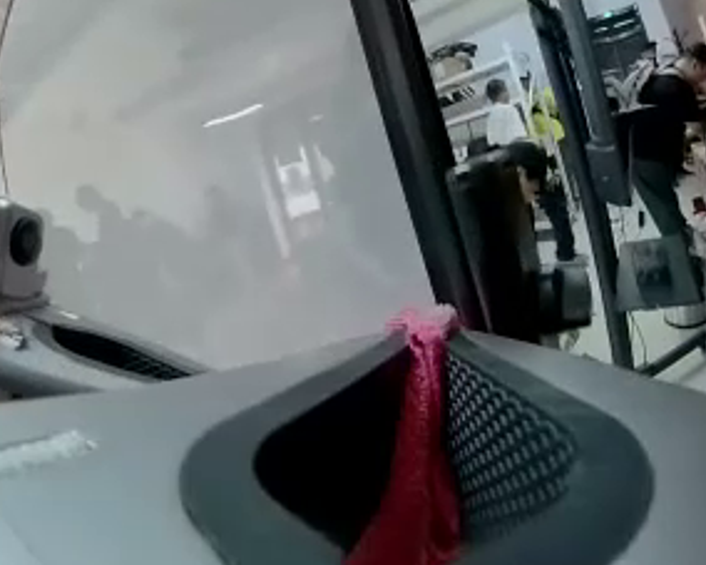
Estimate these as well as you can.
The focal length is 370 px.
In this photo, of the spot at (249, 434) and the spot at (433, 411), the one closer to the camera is the spot at (249, 434).
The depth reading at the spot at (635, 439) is 54 millimetres.
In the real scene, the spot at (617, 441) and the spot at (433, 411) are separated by 53 millimetres, point to point.
